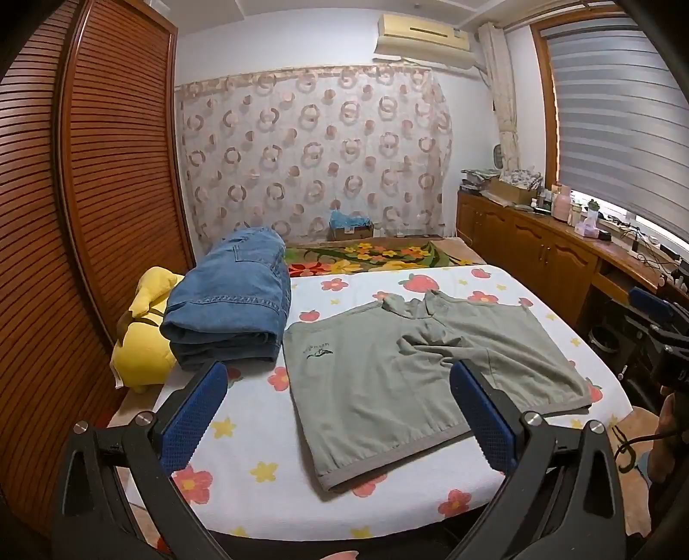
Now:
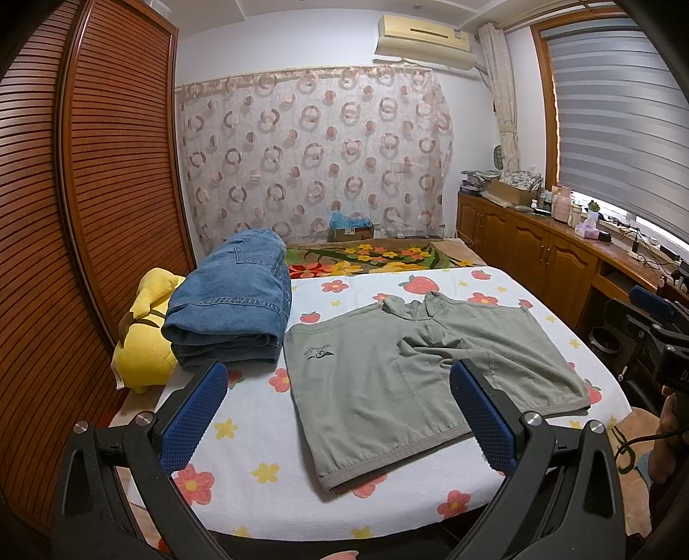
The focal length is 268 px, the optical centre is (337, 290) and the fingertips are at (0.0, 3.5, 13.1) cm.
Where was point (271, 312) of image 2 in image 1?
[270, 310]
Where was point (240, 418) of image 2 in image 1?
[238, 417]
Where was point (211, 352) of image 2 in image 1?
[209, 350]
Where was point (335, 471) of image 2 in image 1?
[335, 470]
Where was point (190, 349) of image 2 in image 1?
[188, 348]
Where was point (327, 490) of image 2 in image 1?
[326, 489]
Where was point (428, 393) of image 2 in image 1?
[427, 391]
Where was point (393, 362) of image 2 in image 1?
[392, 360]
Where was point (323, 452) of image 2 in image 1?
[322, 450]
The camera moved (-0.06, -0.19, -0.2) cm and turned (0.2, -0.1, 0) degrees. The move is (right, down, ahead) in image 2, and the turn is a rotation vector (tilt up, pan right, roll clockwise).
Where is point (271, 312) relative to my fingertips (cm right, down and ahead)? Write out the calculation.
Same point in image 1: (270, 310)
Lens distortion: small
Corrected for the turn = (270, 310) rotated by (-0.2, 0.1, 0) degrees = (270, 311)
Shift in x = 270 - 271 = -1 px, too small to triangulate
Estimated depth: about 33.9 cm
Right of the camera: about -8.5 cm
Down from the camera: about 2.8 cm
From the fingertips = (right, down, depth) - fingertips = (-8.5, 2.8, 33.9) - (0.0, 3.5, 13.1) = (-8.5, -0.7, 20.8) cm
Would closing now pinch that exact spot? no
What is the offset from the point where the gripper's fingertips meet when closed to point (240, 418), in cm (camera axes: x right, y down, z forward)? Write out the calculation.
Same point in image 1: (238, 417)
Lens distortion: too large to triangulate
Estimated depth: about 26.1 cm
Right of the camera: about -10.9 cm
Down from the camera: about 14.4 cm
From the fingertips = (right, down, depth) - fingertips = (-10.9, 14.4, 26.1) - (0.0, 3.5, 13.1) = (-10.9, 10.9, 13.0) cm
Would closing now pinch that exact spot? no
